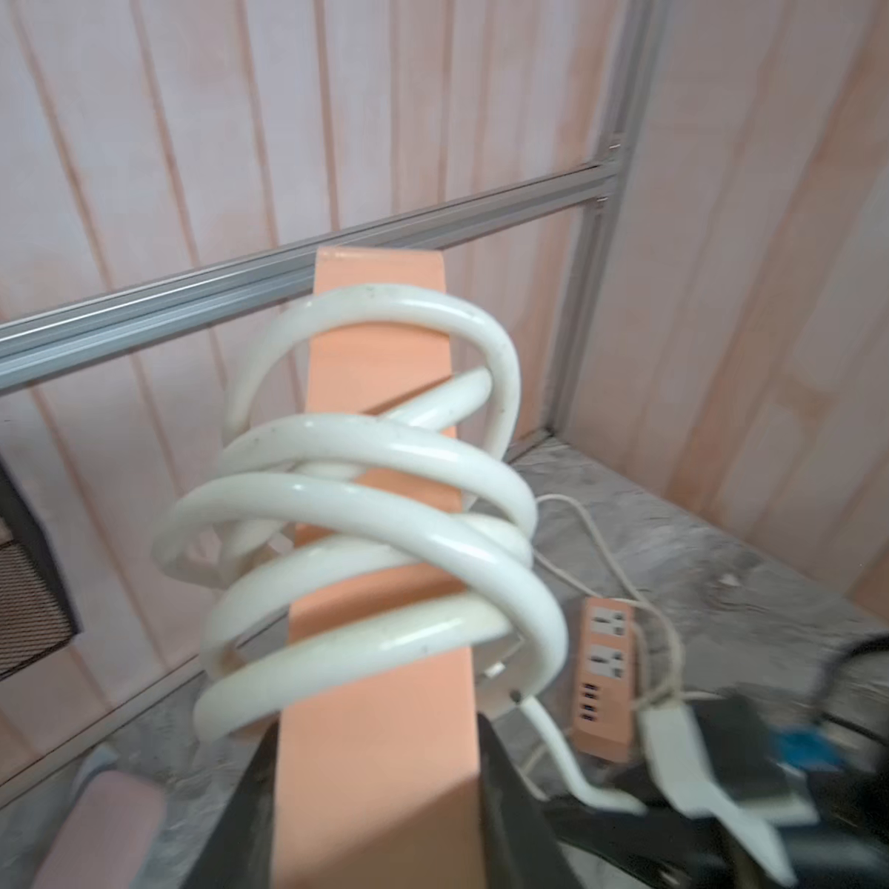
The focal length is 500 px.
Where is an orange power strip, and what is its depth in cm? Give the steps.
Position in the image: (604, 720)
Edges: (576, 677), (633, 681)
Size in pixels = sqrt((633 - 576)^2 + (681 - 677)^2) = 57 px
Real size ≈ 5.4 cm
Distance from the camera = focal length * real size / size in pixels = 500 * 5.4 / 57 = 47.4 cm
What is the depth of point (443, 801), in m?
0.071
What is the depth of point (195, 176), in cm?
36.5
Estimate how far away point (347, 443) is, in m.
0.079
